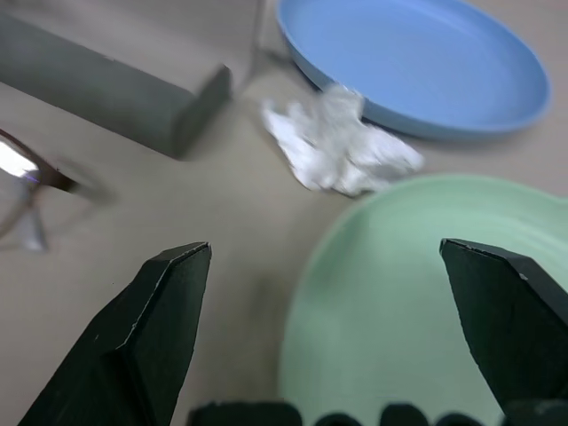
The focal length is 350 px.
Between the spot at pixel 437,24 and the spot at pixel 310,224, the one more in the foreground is the spot at pixel 310,224.
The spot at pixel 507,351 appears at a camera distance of 7.3 centimeters.
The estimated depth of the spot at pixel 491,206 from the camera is 16.6 centimeters.
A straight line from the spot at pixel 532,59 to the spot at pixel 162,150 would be 25.3 centimeters long.
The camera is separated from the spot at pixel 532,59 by 23.8 centimeters.
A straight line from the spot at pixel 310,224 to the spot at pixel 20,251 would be 10.9 centimeters long.
